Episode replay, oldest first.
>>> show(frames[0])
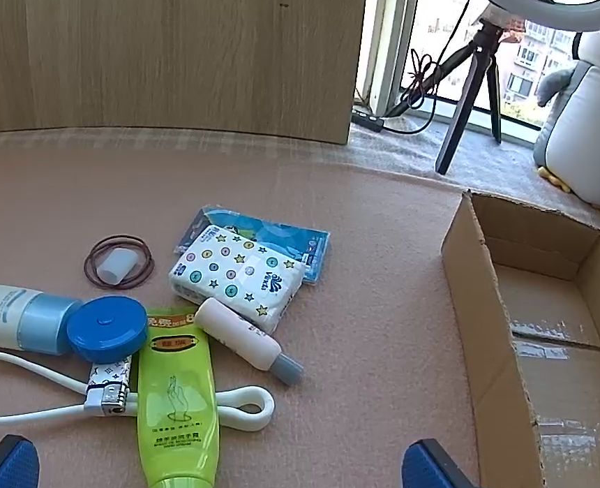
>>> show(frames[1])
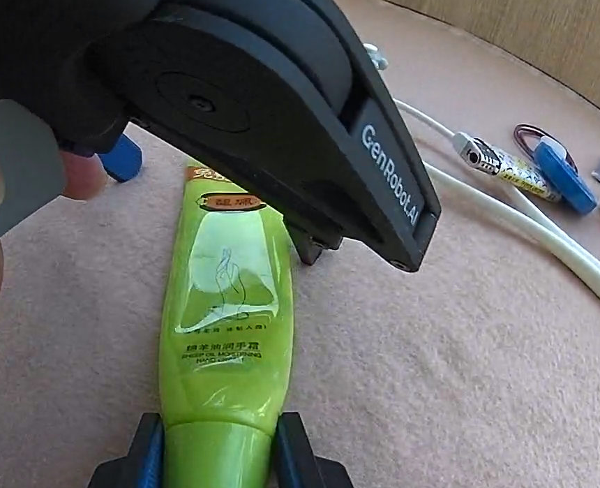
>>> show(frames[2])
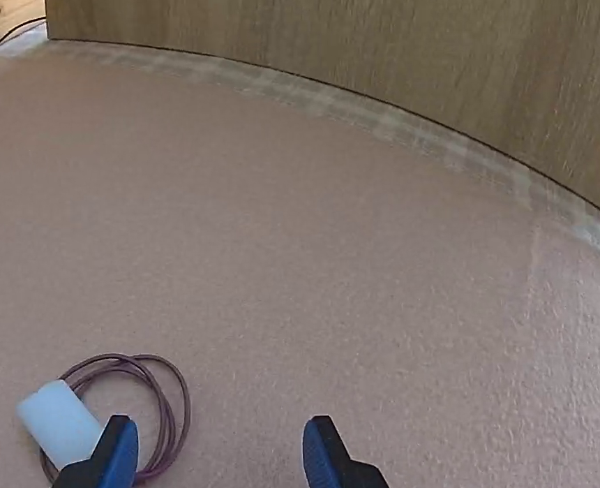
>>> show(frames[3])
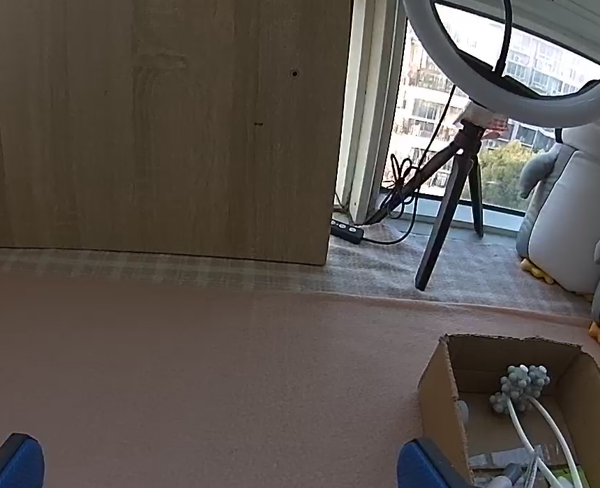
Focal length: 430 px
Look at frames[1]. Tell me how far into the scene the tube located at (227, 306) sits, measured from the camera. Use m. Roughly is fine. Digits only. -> 0.13
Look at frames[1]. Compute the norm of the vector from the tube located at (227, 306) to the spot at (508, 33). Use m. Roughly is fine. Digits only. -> 0.49
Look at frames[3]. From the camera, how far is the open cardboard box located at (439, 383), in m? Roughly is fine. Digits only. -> 0.30
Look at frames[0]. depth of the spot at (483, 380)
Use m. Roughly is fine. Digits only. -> 0.25
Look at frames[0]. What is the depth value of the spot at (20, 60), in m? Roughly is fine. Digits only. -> 0.42
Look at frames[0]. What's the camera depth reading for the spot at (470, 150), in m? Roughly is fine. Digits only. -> 0.56
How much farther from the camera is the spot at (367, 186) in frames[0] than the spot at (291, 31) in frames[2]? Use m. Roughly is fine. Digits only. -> 0.12
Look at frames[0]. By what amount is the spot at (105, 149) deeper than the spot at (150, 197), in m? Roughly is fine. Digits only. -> 0.06
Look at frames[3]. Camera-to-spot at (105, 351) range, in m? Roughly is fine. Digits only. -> 0.35
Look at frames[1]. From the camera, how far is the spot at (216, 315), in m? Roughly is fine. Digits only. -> 0.13
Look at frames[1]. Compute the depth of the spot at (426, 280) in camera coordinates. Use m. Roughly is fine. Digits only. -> 0.18
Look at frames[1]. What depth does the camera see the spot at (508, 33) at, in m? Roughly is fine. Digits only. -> 0.43
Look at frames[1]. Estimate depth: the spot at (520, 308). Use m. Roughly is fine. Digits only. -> 0.17
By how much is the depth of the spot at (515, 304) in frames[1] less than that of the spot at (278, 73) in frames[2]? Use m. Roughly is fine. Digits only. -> 0.16
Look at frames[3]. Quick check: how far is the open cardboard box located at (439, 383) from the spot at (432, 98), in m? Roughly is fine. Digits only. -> 0.38
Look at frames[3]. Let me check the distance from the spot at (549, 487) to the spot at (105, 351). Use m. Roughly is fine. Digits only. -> 0.40
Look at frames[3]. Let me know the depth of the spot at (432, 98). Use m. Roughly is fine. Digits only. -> 0.53
